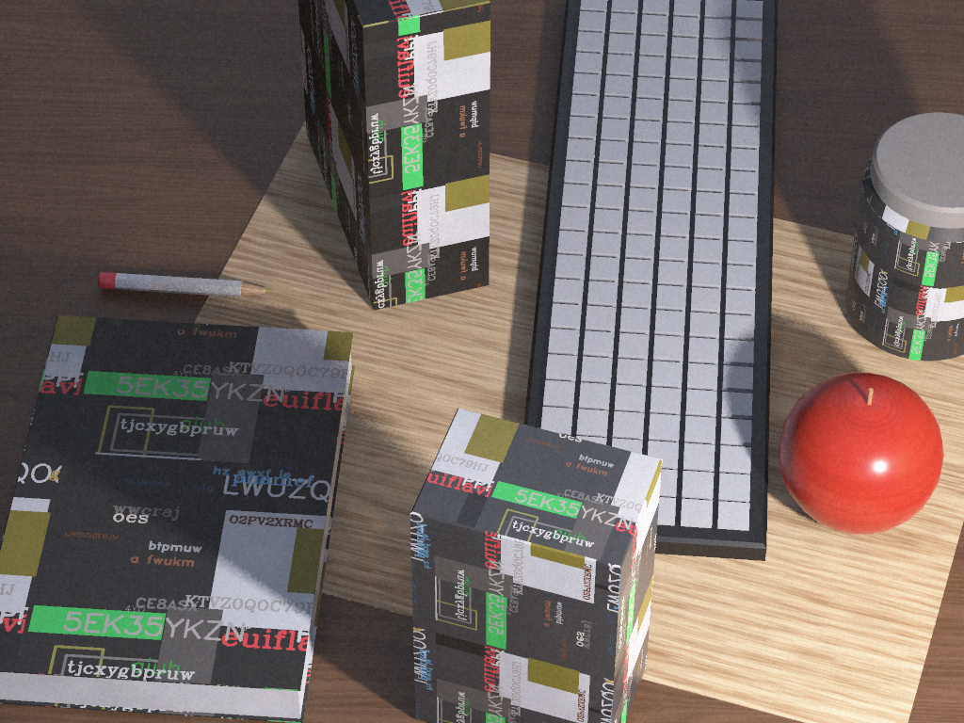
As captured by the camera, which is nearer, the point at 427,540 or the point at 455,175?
the point at 427,540

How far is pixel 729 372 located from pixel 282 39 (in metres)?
0.387

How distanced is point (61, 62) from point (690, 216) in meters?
0.402

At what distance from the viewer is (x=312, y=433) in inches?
56.97

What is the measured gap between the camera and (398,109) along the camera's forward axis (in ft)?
4.722

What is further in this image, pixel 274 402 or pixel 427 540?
pixel 274 402

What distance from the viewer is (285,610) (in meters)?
1.369

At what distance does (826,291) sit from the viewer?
1.556m

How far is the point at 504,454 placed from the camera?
126.4 centimetres

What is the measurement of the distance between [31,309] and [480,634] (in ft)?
1.283

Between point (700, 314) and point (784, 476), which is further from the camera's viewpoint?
point (700, 314)

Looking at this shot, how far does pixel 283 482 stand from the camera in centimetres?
142.5

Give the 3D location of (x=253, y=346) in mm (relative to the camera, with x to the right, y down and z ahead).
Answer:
(-123, -8, 1488)

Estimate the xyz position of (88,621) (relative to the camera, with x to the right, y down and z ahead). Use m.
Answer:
(-0.194, 0.128, 1.364)

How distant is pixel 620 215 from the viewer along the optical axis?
61.90 inches

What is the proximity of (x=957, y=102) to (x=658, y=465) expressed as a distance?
49.6 centimetres

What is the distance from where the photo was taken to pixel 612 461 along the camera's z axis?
4.136ft
